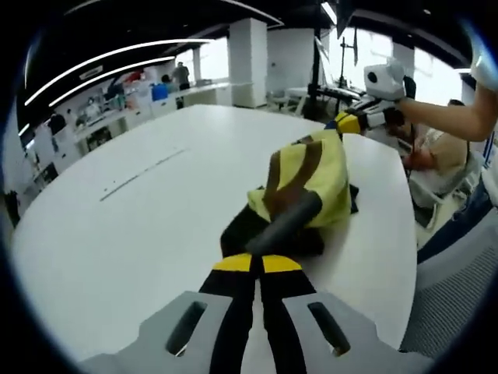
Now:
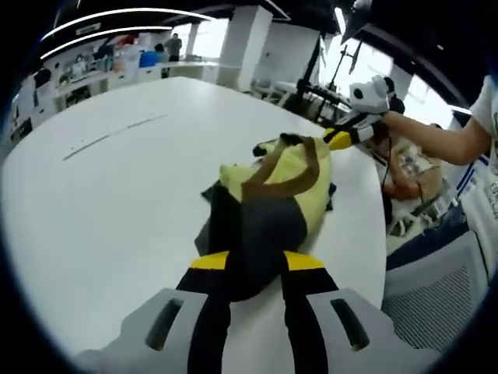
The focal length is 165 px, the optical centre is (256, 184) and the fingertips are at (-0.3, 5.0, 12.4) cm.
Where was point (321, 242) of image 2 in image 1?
[349, 247]
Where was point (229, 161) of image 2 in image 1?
[253, 186]
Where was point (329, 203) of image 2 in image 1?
[353, 205]
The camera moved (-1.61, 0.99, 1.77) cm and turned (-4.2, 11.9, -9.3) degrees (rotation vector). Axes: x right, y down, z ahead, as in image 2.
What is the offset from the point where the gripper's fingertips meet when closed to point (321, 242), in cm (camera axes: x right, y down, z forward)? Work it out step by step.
In image 1: (349, 247)
Lens distortion: too large to triangulate
Estimated depth ≈ 19.5 cm
Right of the camera ≈ 8.6 cm
Down from the camera ≈ 7.6 cm
From the fingertips = (right, down, depth) - fingertips = (8.6, 7.6, 19.5) - (-0.3, 5.0, 12.4) = (8.9, 2.6, 7.1) cm
Is that point where the fingertips would close? no
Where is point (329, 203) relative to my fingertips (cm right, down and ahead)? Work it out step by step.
In image 1: (353, 205)
Lens distortion: too large to triangulate
Estimated depth ≈ 24.8 cm
Right of the camera ≈ 11.9 cm
Down from the camera ≈ 3.1 cm
From the fingertips = (right, down, depth) - fingertips = (11.9, 3.1, 24.8) - (-0.3, 5.0, 12.4) = (12.2, -1.9, 12.4) cm
Is that point where the fingertips would close? no
